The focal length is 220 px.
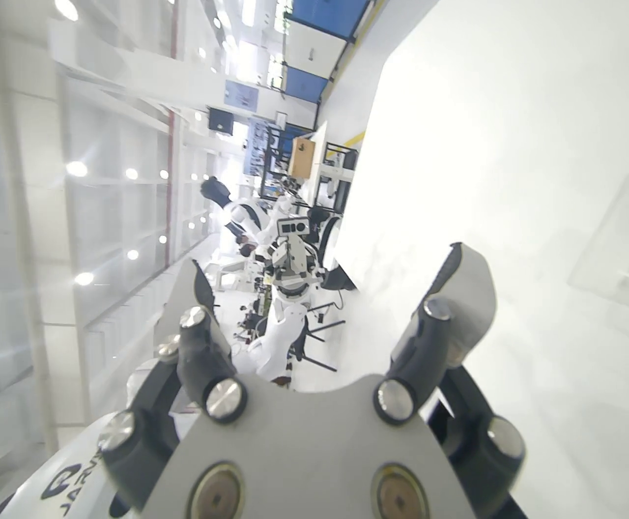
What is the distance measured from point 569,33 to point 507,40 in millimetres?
78

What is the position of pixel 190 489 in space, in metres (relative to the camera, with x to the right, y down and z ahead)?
(-0.033, 0.057, 0.050)

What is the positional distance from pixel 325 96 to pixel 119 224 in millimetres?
4543

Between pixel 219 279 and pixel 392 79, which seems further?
pixel 219 279

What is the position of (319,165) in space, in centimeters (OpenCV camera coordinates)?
(-8.8, -60.4, 170.7)

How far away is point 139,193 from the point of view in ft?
13.015

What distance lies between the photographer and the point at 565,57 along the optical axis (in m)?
0.196

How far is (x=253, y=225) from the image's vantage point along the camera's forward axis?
1.470 m

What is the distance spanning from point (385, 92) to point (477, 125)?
0.399 metres

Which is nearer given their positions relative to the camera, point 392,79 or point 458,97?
point 458,97

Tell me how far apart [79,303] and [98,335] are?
27.93 inches

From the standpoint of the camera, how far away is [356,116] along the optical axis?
2.928 m

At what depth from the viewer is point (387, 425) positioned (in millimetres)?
60

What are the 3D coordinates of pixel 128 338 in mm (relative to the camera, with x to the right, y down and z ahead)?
(-3549, 1675, 3839)

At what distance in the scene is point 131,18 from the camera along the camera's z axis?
125.56 inches

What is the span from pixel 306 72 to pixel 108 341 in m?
5.589

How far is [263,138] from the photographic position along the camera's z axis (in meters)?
4.226

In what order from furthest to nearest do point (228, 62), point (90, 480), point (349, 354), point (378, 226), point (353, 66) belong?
point (228, 62) > point (353, 66) > point (349, 354) > point (378, 226) > point (90, 480)

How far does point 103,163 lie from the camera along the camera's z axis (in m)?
3.248

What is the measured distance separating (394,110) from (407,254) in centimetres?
35.4

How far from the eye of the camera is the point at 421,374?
0.070 metres

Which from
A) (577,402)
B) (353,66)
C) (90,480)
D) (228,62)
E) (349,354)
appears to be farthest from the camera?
(228,62)

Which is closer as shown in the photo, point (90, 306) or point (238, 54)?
point (90, 306)
